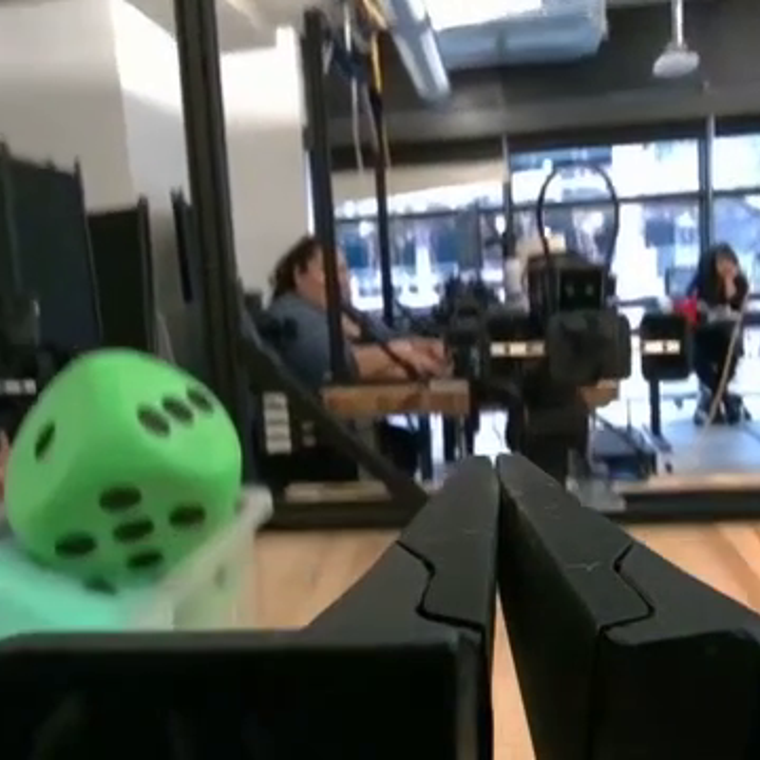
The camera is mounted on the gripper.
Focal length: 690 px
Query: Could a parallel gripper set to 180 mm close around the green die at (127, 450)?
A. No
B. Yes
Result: B
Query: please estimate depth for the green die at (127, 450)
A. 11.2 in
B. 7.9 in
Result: A
